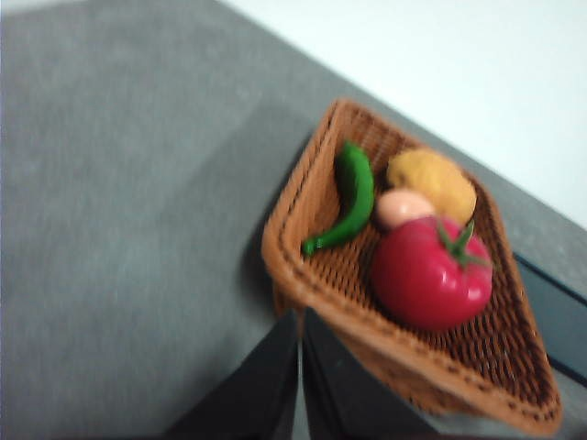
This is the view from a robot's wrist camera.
Query: what length is the orange fruit at 433,181
A. 9 cm
B. 5 cm
Result: A
Query: depth of the pale peach fruit at 401,207
A. 53 cm
B. 36 cm
Result: B
Query: distance camera the orange fruit at 433,181
A. 25 cm
B. 60 cm
C. 39 cm
Result: C
Query: Quick one: the brown wicker basket at 303,275 or the glossy red tomato at 431,272, which is farther out from the camera?
A. the brown wicker basket
B. the glossy red tomato
Result: B
